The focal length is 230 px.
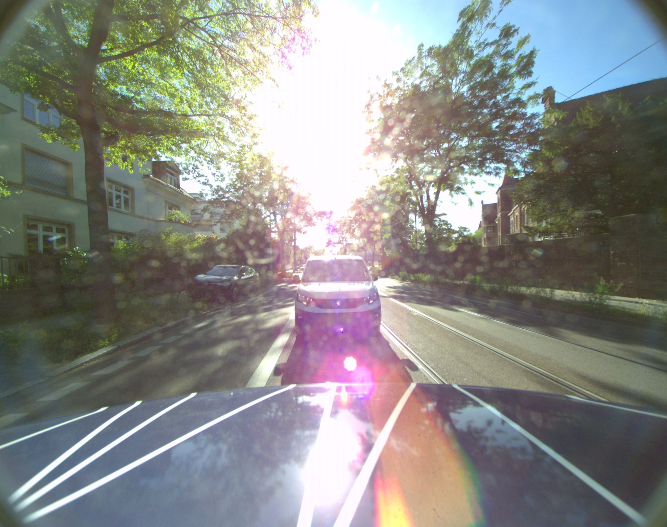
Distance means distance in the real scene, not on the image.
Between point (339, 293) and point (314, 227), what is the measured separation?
34915 millimetres

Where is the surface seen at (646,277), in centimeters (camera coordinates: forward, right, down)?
(754, 1003, 36)

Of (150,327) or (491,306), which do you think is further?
(491,306)

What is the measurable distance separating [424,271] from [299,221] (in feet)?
76.2

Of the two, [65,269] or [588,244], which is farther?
[588,244]

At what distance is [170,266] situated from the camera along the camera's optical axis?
515 inches

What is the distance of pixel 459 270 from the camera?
17816mm

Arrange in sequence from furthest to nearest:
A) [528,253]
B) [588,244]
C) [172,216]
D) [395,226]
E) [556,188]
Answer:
1. [395,226]
2. [172,216]
3. [556,188]
4. [528,253]
5. [588,244]

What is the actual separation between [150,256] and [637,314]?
55.8 ft

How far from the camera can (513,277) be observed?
1269cm

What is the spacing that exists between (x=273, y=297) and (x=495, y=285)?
10.2 meters

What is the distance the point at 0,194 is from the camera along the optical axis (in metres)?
9.62

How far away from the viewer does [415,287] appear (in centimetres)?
1545

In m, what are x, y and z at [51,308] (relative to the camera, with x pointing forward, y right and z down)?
(7.06, -8.55, 1.28)

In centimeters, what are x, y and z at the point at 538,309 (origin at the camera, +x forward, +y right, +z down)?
(744, 648, 139)

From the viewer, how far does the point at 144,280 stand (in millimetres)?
10869

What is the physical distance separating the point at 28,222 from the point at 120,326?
10.8 metres

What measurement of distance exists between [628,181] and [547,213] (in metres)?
6.58

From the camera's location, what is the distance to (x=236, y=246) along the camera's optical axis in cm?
2688

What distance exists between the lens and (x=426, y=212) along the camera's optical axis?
48.1 ft

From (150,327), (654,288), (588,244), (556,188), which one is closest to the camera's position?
(150,327)

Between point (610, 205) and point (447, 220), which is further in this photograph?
point (447, 220)

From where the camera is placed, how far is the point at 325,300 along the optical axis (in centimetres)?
441
